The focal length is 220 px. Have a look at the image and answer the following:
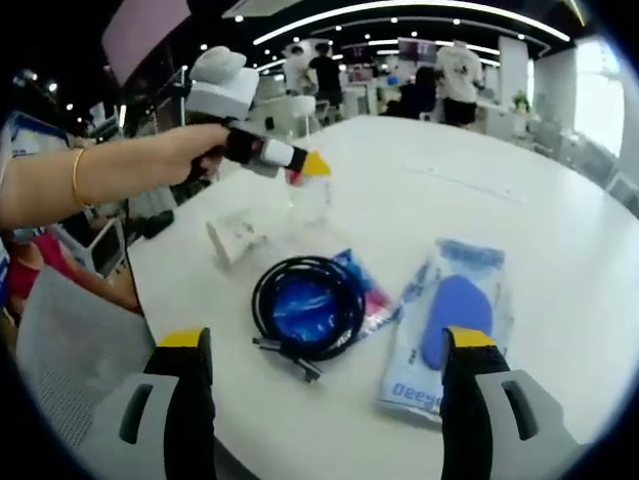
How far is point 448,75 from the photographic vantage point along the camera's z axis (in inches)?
58.95

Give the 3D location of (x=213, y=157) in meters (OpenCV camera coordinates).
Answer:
(-0.108, -0.083, 0.191)

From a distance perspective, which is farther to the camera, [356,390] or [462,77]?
[462,77]

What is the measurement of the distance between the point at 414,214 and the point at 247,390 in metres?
0.330

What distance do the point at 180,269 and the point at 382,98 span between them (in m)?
4.443

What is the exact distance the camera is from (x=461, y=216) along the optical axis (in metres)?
0.302

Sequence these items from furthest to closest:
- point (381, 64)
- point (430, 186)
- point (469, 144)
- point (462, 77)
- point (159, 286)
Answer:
point (381, 64), point (462, 77), point (469, 144), point (430, 186), point (159, 286)

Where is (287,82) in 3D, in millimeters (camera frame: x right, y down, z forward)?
(-544, -2565, 2843)

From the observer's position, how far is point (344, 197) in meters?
0.391

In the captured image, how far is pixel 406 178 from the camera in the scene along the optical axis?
415mm

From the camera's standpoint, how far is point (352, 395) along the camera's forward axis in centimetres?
15.3

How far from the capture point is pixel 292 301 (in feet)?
0.687

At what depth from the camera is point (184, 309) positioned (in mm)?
247

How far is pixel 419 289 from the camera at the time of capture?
21.7 centimetres

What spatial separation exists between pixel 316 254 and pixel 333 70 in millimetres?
3348

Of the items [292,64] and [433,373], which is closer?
[433,373]

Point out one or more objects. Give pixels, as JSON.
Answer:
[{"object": "round white table", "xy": [565, 249]}]

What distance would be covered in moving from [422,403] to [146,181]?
0.969 ft
